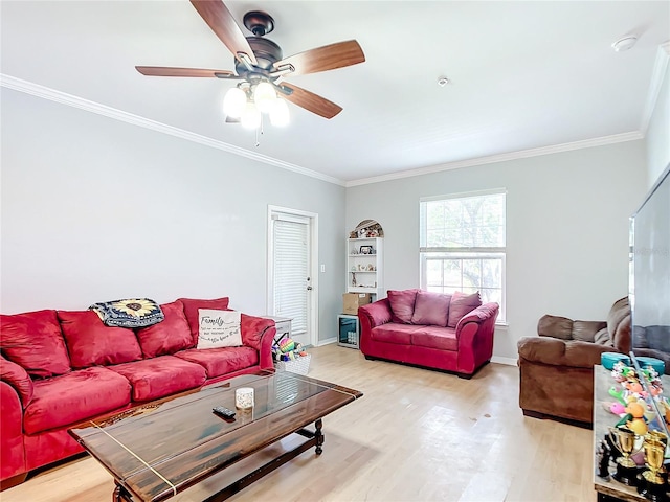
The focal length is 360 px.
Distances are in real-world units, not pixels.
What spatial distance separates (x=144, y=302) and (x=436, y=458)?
273 centimetres

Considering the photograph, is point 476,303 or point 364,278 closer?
point 476,303

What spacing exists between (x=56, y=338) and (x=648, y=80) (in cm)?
479

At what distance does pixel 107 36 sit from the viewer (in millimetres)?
2242

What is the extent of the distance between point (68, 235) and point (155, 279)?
84cm

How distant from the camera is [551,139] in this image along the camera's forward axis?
4078 mm

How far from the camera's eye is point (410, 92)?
9.68ft

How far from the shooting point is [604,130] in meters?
3.78

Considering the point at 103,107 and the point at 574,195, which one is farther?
the point at 574,195

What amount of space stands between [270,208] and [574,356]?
3.69m

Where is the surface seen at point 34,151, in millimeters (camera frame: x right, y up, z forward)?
(-2412, 801, 2922)

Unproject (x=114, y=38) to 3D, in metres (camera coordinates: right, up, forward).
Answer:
(-1.37, 1.32, 2.26)

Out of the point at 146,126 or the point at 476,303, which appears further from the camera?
the point at 476,303

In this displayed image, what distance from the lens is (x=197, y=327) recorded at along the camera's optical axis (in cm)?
354

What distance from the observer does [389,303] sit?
5199mm

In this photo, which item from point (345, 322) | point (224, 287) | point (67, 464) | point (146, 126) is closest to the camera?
point (67, 464)

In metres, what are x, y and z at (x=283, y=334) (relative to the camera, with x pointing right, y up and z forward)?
(-0.62, -0.99, 4.34)

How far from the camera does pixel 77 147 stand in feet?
10.4

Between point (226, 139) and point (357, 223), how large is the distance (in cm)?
267

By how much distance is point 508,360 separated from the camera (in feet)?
15.3

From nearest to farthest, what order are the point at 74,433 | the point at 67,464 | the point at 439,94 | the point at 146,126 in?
the point at 74,433 → the point at 67,464 → the point at 439,94 → the point at 146,126

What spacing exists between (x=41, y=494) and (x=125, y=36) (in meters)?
2.70

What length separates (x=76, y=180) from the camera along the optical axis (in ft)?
10.4
